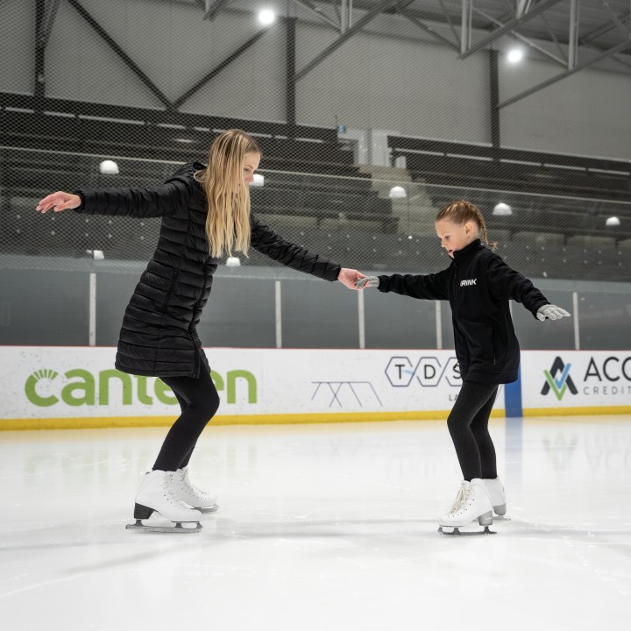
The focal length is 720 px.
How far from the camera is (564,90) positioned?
13.0 m

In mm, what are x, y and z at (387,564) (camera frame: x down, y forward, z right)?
(596, 1729, 173)

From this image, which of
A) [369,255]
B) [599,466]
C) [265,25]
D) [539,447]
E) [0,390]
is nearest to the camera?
[599,466]

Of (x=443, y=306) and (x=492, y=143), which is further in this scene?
(x=492, y=143)

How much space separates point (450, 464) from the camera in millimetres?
3879

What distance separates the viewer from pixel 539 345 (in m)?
9.83

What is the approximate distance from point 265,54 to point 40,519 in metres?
10.1

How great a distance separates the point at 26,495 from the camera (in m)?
2.85

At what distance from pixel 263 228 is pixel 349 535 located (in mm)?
1062

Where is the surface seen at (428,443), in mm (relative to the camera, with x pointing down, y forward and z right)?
(929, 5262, 826)

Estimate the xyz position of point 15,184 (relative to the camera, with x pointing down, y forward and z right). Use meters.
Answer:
(-1.50, 8.27, -3.44)

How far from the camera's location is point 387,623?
1302mm

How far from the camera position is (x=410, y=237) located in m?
9.66

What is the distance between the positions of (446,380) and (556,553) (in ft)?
24.0

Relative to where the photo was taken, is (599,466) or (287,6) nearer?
(599,466)

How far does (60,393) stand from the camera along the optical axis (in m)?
7.49

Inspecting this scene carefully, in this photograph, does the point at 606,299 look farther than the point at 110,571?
Yes

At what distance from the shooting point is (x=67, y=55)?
9914 mm

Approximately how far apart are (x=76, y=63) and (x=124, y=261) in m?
3.53

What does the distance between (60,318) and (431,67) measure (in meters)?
7.71

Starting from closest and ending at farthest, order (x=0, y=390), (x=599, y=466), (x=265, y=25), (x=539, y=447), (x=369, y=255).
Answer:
(x=599, y=466) < (x=539, y=447) < (x=0, y=390) < (x=369, y=255) < (x=265, y=25)

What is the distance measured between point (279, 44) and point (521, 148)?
4.54m

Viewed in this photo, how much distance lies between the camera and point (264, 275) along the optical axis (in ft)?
29.1
